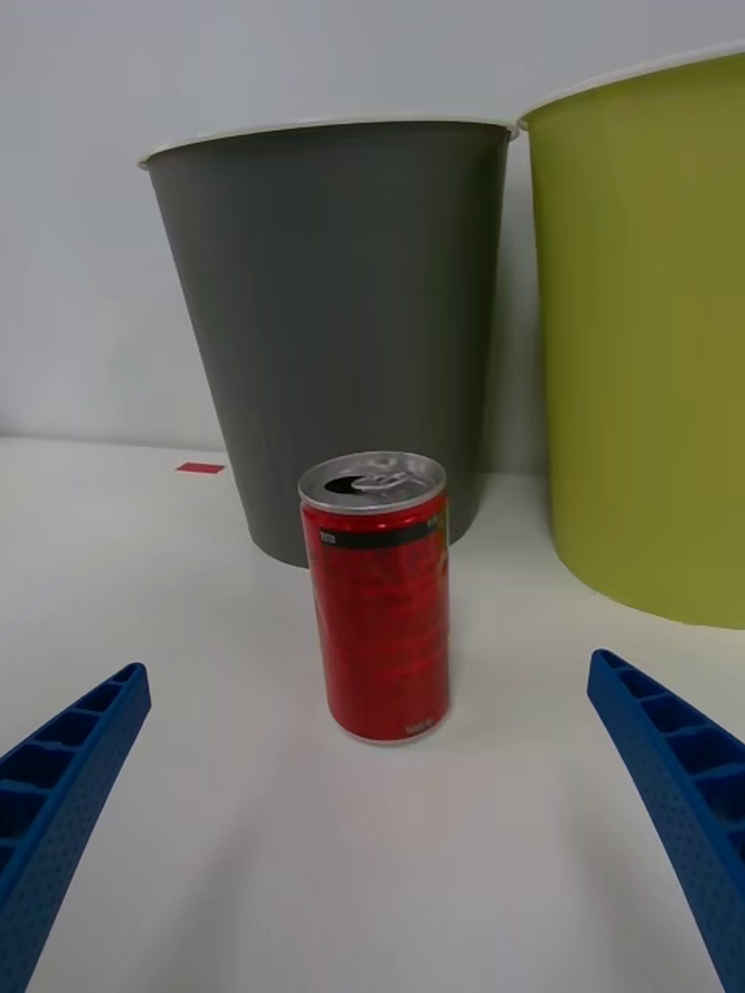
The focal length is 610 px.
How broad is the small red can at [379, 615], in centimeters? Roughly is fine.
Best guess: 5 centimeters.

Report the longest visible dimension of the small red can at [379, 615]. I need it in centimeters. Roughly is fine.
close to 11 centimeters

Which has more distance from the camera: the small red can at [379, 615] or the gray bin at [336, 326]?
the gray bin

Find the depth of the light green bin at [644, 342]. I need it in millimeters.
The light green bin at [644, 342] sits about 250 millimeters away.

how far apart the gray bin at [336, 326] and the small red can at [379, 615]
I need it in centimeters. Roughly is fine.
Around 15 centimeters, point to point.

